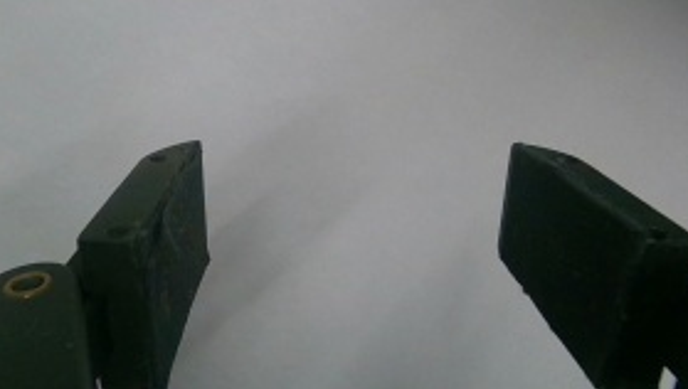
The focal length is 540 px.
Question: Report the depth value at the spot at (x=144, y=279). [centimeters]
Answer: 6.8 centimeters

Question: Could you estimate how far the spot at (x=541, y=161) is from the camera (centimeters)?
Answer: 9.4 centimeters

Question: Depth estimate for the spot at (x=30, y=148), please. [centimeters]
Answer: 12.7 centimeters

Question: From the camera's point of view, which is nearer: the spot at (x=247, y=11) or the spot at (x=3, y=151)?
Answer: the spot at (x=3, y=151)

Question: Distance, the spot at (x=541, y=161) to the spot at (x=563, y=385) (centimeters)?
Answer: 9.6 centimeters

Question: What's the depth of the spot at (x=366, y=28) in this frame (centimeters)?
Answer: 17.7 centimeters

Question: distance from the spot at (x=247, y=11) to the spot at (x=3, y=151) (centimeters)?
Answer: 8.1 centimeters

